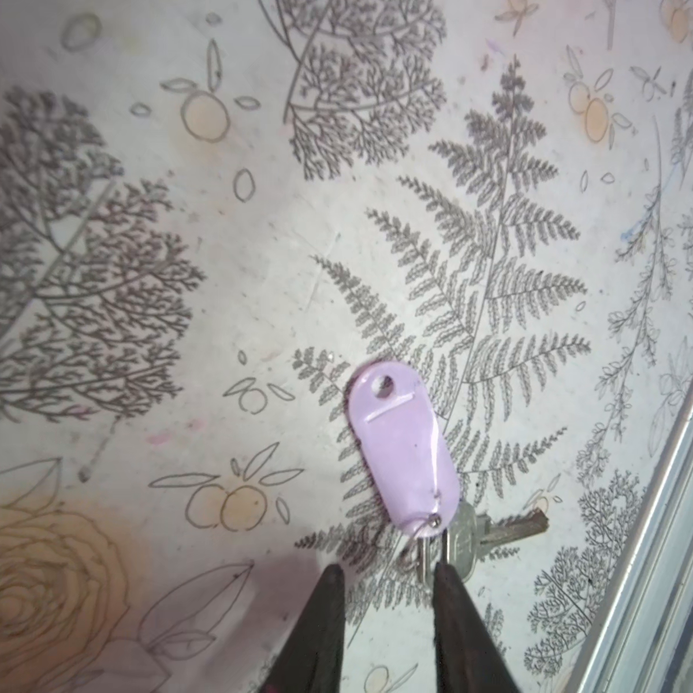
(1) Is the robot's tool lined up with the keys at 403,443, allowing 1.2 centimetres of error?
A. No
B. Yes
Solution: A
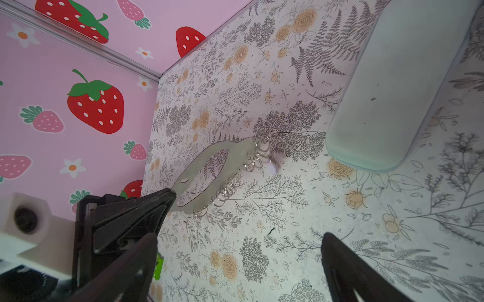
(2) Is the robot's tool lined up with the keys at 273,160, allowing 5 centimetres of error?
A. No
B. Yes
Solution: A
